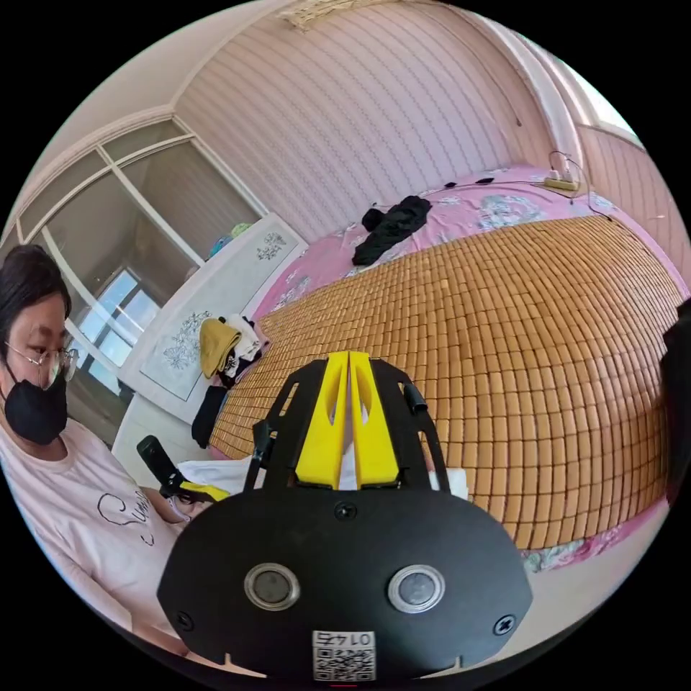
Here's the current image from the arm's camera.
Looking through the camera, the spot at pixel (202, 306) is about 1115 millimeters away.
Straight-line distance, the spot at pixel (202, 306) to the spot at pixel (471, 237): 1480 millimeters.
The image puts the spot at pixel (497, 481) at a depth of 206 millimeters.
